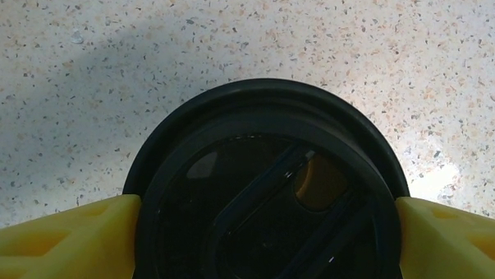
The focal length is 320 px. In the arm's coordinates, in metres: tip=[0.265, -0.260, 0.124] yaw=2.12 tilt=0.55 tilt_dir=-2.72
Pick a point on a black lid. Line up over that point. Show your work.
Black lid: pixel (268, 185)
Going straight down, the gripper lands at: (267, 212)
Offset right in the image ~ 0.000 m
Offset up in the image ~ 0.009 m
Image right, in the arm's axes = (cos(yaw), sin(yaw)) = (cos(2.12), sin(2.12)) = (-0.522, 0.853)
Image up, in the arm's axes = (-sin(yaw), cos(yaw)) = (-0.853, -0.522)
Move = offset right * image right + offset up * image up = 0.000 * (-0.522, 0.853) + 0.009 * (-0.853, -0.522) = (-0.008, -0.005) m
Target = tip + move = (0.265, -0.260) + (-0.008, -0.005) = (0.257, -0.265) m
Length of the move = sqrt((-0.008)**2 + (-0.005)**2) = 0.009 m
Lined up before the move (within 0.02 m)? 0.009 < 0.02, so yes
